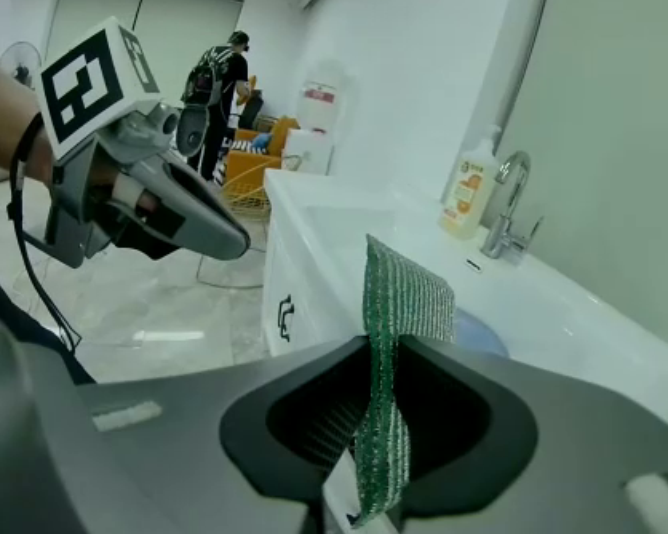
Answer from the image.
Please compare the point at column 392, row 53 and the point at column 483, row 320 and say which is nearer to the camera.
point at column 483, row 320

Please compare the point at column 513, row 91 and the point at column 227, row 298 and say which is nearer to the camera.
point at column 513, row 91

Please compare the point at column 360, row 35 and the point at column 566, row 237 and say which is nearer to the camera.
point at column 566, row 237

What's the camera depth reading for the point at column 550, row 151? Measure in cm. Leave out the unit.
43.2

Calculate the distance from the point at column 227, row 298 to the point at column 566, row 237. Measure in cm. Leave out the unit.
142.1

